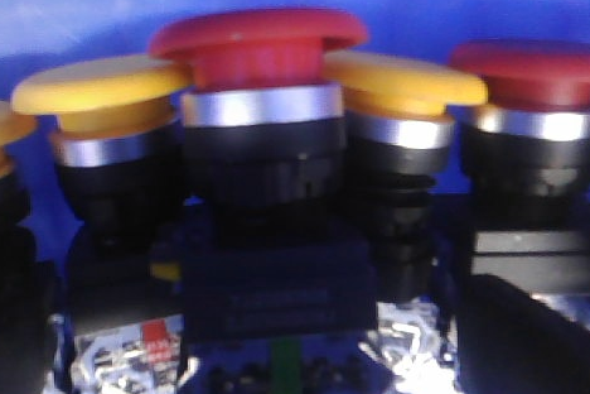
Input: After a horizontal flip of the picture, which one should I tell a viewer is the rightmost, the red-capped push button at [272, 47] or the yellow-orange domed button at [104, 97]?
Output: the yellow-orange domed button
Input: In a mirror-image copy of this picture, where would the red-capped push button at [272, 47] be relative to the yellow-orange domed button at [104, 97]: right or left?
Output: left
